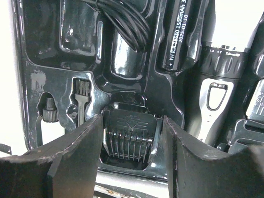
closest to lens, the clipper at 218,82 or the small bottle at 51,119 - The clipper
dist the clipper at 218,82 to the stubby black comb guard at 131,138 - 3 inches
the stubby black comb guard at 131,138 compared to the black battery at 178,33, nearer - The black battery
